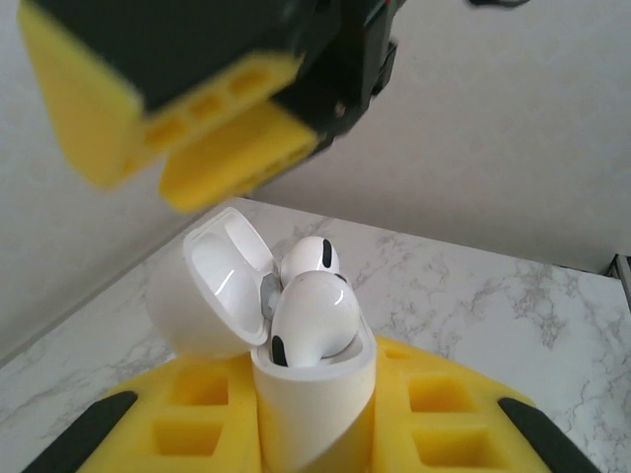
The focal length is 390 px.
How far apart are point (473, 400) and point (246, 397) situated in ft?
0.126

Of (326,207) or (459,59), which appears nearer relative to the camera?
(459,59)

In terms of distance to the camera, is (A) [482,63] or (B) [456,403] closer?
(B) [456,403]

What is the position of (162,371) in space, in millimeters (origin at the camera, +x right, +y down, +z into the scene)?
(-28, 26, 72)

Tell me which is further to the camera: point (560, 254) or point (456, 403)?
point (560, 254)

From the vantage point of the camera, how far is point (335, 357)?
2.64 inches

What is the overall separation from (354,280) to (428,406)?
0.518 meters

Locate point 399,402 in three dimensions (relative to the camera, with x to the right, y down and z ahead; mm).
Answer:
(15, 28, 65)

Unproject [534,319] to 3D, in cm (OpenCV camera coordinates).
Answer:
(29.6, 11.1, 51.0)

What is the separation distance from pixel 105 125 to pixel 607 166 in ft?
2.269

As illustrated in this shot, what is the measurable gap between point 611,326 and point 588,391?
4.95 inches

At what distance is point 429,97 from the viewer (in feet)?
2.054

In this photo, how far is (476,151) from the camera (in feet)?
2.097

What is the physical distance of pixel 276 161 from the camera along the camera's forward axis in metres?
0.143

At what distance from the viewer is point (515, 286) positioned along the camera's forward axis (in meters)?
0.567

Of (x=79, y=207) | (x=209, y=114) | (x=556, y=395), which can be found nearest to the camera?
(x=209, y=114)

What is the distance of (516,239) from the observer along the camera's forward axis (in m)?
0.690

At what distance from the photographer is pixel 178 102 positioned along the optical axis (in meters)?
0.080

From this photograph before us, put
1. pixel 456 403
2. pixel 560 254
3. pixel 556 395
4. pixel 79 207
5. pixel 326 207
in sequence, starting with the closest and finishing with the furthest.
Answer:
pixel 456 403, pixel 556 395, pixel 79 207, pixel 560 254, pixel 326 207

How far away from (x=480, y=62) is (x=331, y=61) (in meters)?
0.544

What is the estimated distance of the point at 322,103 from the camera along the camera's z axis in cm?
14.4

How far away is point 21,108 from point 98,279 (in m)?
0.272

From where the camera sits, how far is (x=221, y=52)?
0.076 metres
